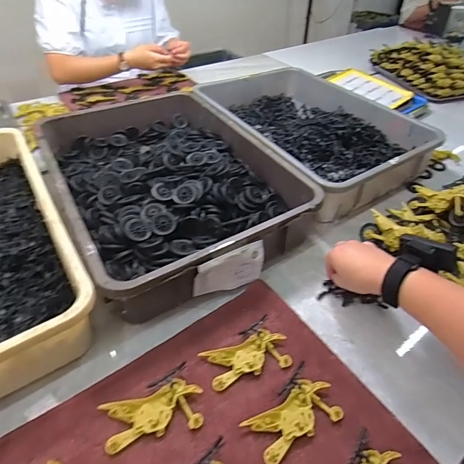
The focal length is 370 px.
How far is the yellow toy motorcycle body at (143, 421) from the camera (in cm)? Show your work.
Endpoints: (104, 447), (204, 417)
Actual size ≈ 11.5 cm
Size in pixels = √((204 - 104)² + (447 - 417)²) = 104 px
Depth = focal length × actual size / size in pixels = 370 × 11.5 / 104 = 40.9 cm
